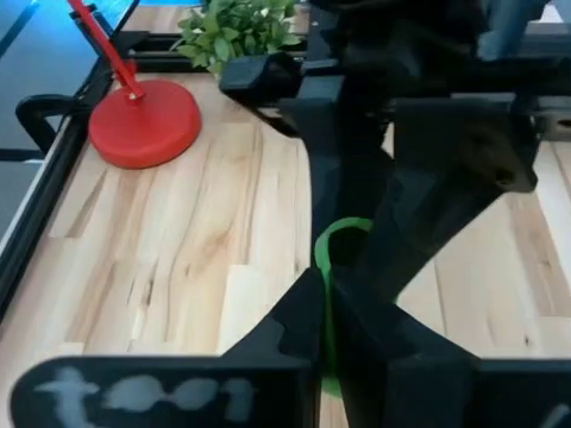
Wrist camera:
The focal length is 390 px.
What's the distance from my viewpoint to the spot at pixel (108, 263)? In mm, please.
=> Looks like 431 mm.
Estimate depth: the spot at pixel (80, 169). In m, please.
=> It's roughly 0.509 m from the lens.
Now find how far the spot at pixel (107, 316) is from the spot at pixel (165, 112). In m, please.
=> Close to 0.273 m.
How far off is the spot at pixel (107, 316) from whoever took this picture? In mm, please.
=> I'd estimate 397 mm.
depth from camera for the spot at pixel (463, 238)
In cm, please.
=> Roughly 42.5 cm from the viewpoint.
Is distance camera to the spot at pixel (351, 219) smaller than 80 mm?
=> No
